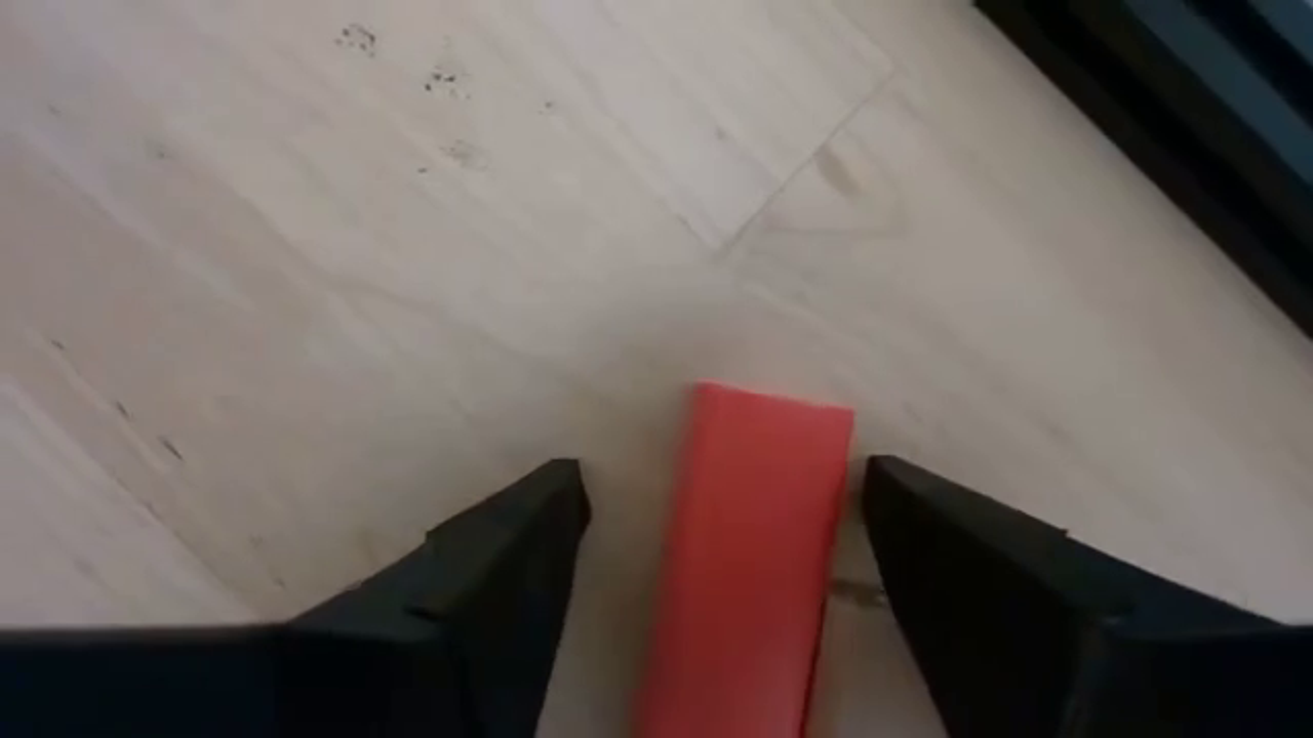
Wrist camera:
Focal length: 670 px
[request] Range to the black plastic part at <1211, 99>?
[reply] 103 millimeters.
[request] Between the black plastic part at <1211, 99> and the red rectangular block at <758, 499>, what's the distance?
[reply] 95 millimeters.
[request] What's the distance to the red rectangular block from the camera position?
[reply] 93 millimeters.
